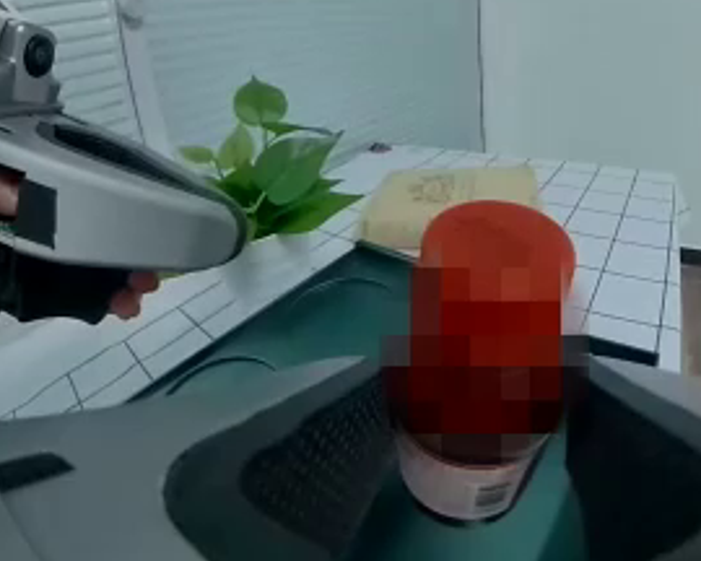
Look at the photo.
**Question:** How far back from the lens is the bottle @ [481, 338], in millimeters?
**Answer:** Approx. 88 mm.

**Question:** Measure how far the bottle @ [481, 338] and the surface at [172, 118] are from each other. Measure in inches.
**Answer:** Approx. 23.1 in.

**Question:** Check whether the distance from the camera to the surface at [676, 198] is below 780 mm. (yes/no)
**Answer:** Yes.

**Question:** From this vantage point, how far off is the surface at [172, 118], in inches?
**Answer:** Approx. 21.3 in.

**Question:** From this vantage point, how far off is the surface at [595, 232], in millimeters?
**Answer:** Approx. 419 mm.

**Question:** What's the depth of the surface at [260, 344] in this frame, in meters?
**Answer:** Approx. 0.290 m.

